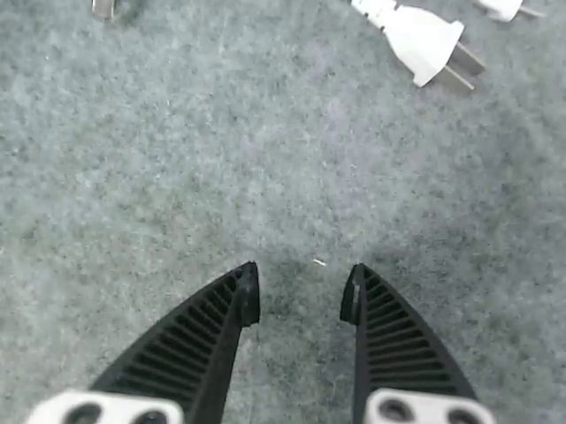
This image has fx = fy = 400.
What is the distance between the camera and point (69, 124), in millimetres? 150 mm.
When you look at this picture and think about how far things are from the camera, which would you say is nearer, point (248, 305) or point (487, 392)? Point (248, 305).
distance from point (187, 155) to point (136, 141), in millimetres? 20 mm.
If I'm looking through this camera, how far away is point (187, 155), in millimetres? 148 mm.
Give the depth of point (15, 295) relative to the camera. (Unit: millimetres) 144 mm.
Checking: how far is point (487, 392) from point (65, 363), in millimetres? 147 mm.
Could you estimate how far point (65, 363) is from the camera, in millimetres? 142 mm.
